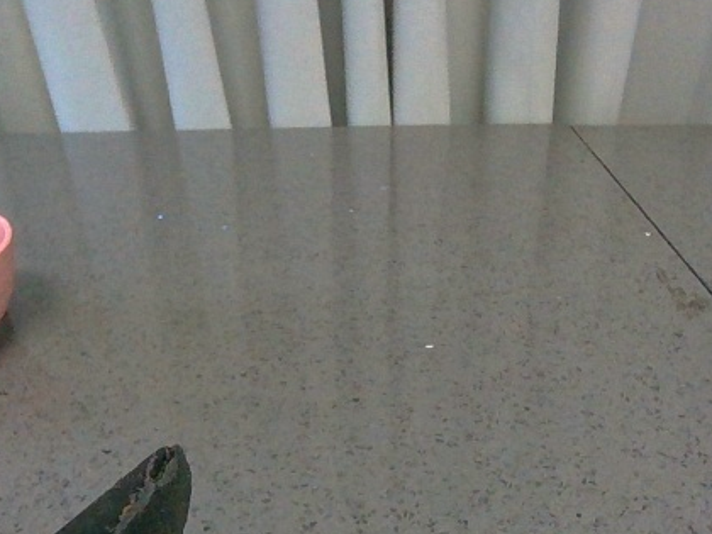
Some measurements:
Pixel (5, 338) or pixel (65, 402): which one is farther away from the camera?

Pixel (5, 338).

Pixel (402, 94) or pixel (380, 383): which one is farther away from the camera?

Pixel (402, 94).

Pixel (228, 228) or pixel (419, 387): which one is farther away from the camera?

Pixel (228, 228).

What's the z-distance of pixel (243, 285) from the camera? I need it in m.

0.406 meters.

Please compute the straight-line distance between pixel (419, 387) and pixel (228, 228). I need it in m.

0.232 meters.

